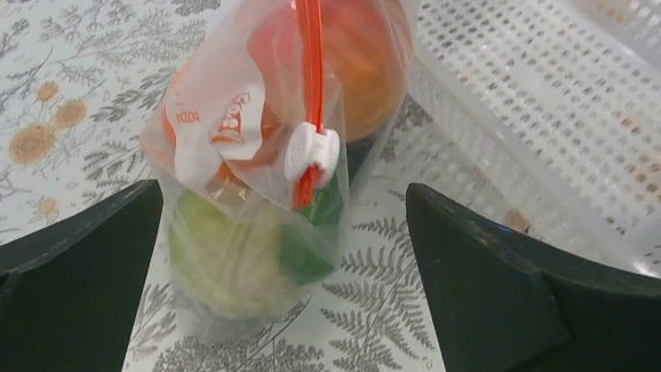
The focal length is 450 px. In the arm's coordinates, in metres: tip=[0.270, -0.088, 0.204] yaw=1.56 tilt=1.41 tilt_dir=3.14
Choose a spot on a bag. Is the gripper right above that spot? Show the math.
Bag: at (263, 139)
Where the gripper would land: (302, 302)
Error right in the image ≈ -0.005 m
Error up in the image ≈ 0.016 m
Image right, in the arm's axes = (cos(yaw), sin(yaw)) = (cos(1.56), sin(1.56)) = (0.011, 1.000)
Image up, in the arm's axes = (-sin(yaw), cos(yaw)) = (-1.000, 0.011)
Move = error right * image right + error up * image up = -0.005 * (0.011, 1.000) + 0.016 * (-1.000, 0.011) = (-0.016, -0.005) m
Target = tip + move = (0.270, -0.088) + (-0.016, -0.005) = (0.254, -0.093) m
Distance to move = sqrt((-0.016)^2 + (-0.005)^2) = 0.017 m
Lined up (within 0.02 m)? 0.017 < 0.02, so yes
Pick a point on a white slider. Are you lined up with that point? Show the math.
White slider: at (309, 150)
Where the gripper would land: (302, 302)
Error right in the image ≈ 0.010 m
Error up in the image ≈ -0.003 m
Image right, in the arm's axes = (cos(yaw), sin(yaw)) = (cos(1.56), sin(1.56)) = (0.011, 1.000)
Image up, in the arm's axes = (-sin(yaw), cos(yaw)) = (-1.000, 0.011)
Move = error right * image right + error up * image up = 0.010 * (0.011, 1.000) + (-0.003) * (-1.000, 0.011) = (0.003, 0.010) m
Target = tip + move = (0.270, -0.088) + (0.003, 0.010) = (0.273, -0.078) m
Distance to move = sqrt(0.003^2 + 0.010^2) = 0.010 m
Lined up (within 0.02 m)? 0.010 < 0.02, so yes
